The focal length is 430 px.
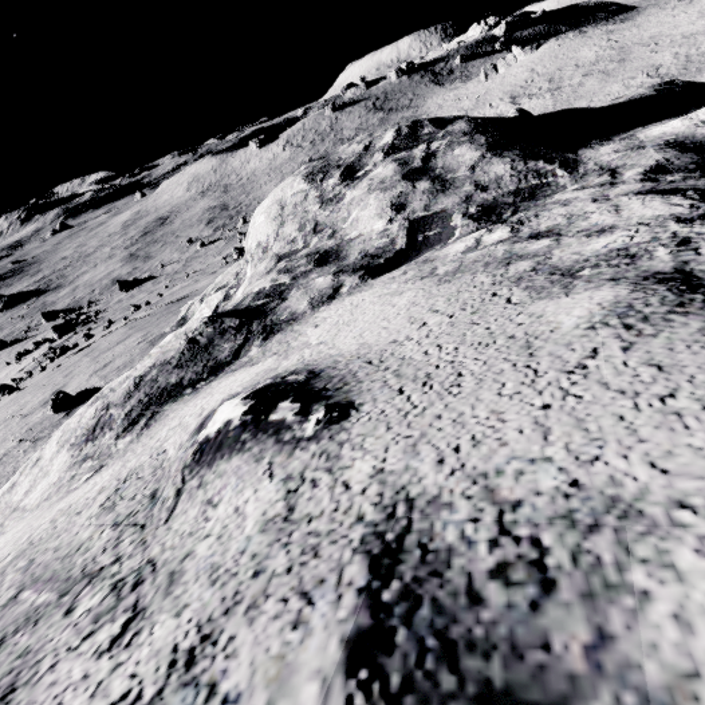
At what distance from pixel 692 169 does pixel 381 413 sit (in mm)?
2816

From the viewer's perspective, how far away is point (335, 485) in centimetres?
139

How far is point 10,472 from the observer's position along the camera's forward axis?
210 inches

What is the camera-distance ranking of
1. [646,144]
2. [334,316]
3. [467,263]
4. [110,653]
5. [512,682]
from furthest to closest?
[646,144] → [334,316] → [467,263] → [110,653] → [512,682]

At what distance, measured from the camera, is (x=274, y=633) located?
3.26 feet

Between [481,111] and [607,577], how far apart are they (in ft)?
242

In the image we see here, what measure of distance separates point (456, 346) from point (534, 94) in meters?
68.5

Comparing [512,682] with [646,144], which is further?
[646,144]

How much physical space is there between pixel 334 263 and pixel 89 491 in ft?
10.2

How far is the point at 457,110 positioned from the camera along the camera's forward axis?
233 feet

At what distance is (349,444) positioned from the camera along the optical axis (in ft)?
5.05

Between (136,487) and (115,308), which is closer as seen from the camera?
(136,487)

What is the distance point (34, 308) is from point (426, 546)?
79.7 m

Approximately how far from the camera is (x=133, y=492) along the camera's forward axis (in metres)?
2.09

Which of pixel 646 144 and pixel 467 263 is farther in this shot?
pixel 646 144

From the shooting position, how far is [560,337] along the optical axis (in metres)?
1.63

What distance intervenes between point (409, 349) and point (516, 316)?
518mm

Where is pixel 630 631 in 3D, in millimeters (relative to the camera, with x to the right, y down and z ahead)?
(509, 510, 739)

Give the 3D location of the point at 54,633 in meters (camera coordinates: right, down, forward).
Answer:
(-0.92, 0.87, 1.37)

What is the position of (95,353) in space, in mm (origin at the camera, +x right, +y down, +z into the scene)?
(-6507, 24, 11406)

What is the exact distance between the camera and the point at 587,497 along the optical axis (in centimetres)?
100

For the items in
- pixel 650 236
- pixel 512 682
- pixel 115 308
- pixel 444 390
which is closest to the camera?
pixel 512 682

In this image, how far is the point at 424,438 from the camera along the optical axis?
1.42 meters
